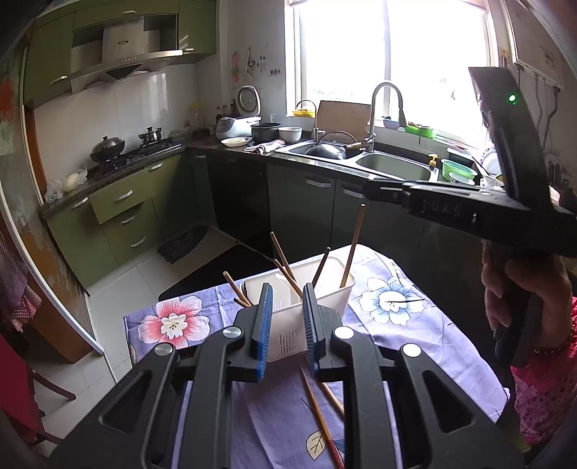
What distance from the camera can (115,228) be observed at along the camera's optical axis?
4.280 feet

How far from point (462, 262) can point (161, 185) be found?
193.6 cm

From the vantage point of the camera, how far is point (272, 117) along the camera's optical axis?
1.423 m

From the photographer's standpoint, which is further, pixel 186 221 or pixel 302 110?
pixel 186 221

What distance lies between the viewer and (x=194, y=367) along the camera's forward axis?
6.1 centimetres

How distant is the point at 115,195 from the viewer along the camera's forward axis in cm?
115.8

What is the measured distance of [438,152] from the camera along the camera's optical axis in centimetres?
97.6

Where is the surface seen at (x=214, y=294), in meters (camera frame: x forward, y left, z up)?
(0.465, 0.162, -0.129)

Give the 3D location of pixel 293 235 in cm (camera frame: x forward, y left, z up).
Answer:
(126.6, -3.8, 0.6)

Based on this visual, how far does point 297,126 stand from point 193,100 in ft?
4.271

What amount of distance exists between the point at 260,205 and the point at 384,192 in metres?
1.195

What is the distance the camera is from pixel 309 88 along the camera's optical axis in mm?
1443

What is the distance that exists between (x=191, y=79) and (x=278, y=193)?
1.816 metres

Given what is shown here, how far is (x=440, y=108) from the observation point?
93.0 centimetres

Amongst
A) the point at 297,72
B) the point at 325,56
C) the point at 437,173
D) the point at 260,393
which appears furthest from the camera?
the point at 297,72

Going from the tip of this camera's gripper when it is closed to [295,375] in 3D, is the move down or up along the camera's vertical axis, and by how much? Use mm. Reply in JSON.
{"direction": "down", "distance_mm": 195}

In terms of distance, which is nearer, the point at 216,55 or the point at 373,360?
the point at 373,360

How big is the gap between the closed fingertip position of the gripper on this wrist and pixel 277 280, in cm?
16.7

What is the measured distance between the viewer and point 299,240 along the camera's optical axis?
4.107 ft

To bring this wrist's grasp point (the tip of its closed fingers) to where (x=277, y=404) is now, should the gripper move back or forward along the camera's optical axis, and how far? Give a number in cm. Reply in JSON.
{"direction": "forward", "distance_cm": 14.2}

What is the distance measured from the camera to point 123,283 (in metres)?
1.405

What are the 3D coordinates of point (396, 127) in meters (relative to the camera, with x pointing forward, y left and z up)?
(1.090, -0.652, 0.650)

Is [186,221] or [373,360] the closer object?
[373,360]

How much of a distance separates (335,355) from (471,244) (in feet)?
2.837

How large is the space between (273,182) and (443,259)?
90.2 centimetres

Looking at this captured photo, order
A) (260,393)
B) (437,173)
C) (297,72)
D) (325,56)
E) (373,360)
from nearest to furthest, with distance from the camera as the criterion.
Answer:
(373,360) < (260,393) < (437,173) < (325,56) < (297,72)

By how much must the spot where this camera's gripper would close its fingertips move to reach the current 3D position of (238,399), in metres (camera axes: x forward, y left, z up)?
(0.148, 0.076, -0.225)
